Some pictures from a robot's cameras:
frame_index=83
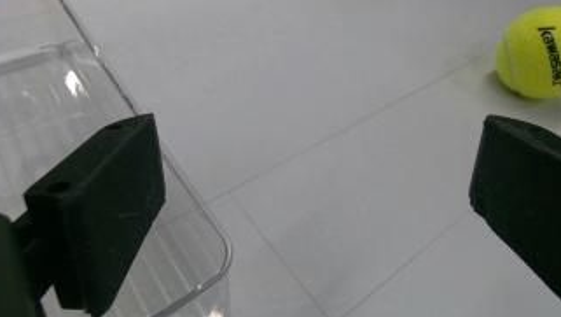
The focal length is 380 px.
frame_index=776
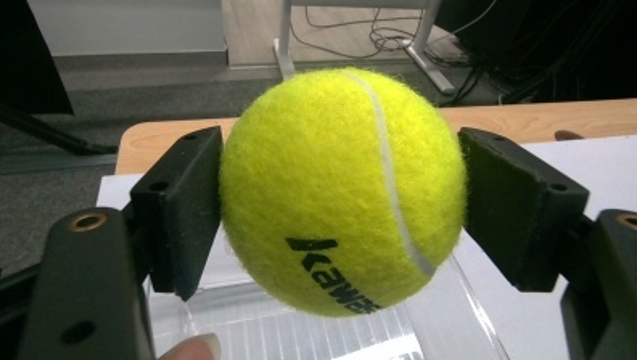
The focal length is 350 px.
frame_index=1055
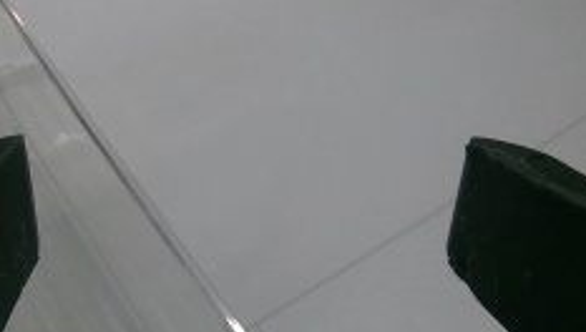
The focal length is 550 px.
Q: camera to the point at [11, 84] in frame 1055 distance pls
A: 258 millimetres
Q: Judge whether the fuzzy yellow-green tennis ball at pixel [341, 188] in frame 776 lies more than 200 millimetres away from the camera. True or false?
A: false
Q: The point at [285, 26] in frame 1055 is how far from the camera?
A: 331 millimetres
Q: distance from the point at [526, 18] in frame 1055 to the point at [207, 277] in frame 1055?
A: 291 millimetres
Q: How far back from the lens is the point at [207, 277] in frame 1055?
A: 206 millimetres
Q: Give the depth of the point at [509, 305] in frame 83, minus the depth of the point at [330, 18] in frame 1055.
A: -159 millimetres
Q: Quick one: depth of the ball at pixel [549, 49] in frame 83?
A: 256 millimetres
